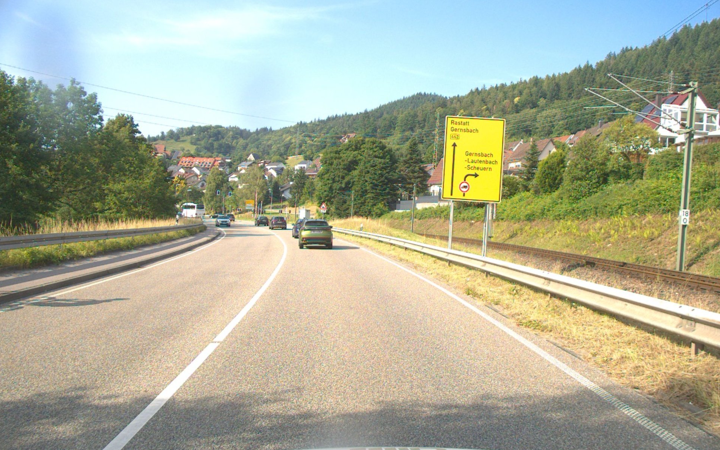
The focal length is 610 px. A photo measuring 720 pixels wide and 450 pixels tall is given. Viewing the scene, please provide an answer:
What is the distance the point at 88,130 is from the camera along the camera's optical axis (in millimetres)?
45716

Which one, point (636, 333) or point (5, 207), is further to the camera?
point (5, 207)

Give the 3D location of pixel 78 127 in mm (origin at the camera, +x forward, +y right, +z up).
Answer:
(43612, -20093, 6648)

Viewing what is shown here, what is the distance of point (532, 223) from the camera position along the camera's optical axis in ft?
205

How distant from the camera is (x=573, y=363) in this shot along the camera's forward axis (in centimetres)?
668

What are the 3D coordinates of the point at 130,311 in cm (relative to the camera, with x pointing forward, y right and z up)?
(1027, -386, -138)

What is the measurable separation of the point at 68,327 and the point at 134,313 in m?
1.38

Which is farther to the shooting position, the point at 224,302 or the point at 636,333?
the point at 224,302

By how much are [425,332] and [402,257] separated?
48.9 feet

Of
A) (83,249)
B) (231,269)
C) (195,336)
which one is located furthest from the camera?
(83,249)

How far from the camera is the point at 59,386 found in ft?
18.5

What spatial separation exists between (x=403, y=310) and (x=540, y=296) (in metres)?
2.36

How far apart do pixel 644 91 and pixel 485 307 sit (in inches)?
782

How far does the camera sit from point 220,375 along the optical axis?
6039mm

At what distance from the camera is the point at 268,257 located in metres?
24.0

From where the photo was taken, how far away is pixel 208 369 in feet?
20.7

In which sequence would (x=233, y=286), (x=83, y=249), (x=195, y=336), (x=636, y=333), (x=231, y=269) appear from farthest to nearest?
(x=83, y=249), (x=231, y=269), (x=233, y=286), (x=195, y=336), (x=636, y=333)

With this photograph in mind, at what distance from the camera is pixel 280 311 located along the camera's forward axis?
10.3 m

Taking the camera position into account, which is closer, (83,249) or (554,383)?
(554,383)

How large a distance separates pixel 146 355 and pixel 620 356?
208 inches

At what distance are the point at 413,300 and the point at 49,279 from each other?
27.0 feet

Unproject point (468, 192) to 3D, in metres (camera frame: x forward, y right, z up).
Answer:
(20.49, 3.65, 1.04)

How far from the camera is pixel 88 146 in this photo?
44.2 m
